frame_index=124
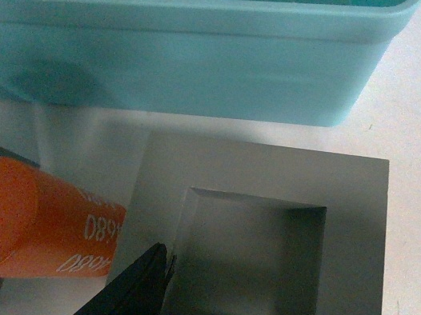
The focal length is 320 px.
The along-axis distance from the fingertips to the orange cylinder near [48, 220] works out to 23 millimetres.
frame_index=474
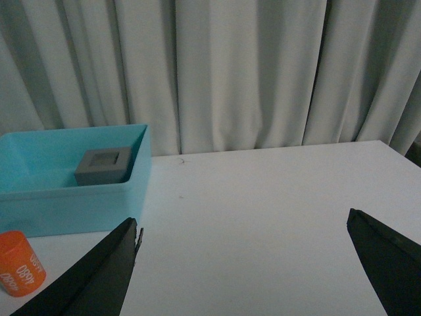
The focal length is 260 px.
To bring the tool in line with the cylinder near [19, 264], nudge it left.
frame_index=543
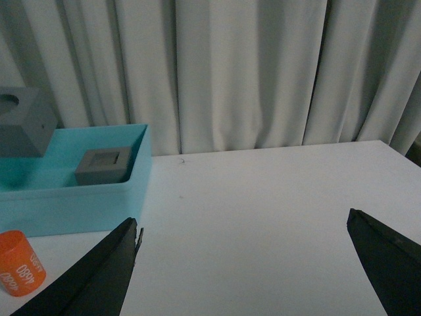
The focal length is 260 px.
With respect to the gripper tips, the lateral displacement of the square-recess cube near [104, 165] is 208 millimetres left.
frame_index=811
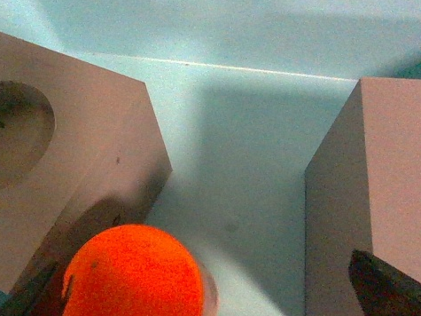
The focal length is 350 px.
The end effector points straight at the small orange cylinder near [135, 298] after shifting 17 millimetres left and 17 millimetres down.
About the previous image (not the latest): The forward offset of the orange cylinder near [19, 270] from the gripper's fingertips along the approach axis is 146 millimetres.
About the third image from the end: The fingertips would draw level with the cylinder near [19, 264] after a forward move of 148 millimetres.
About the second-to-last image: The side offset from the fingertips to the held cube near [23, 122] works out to 256 millimetres left.
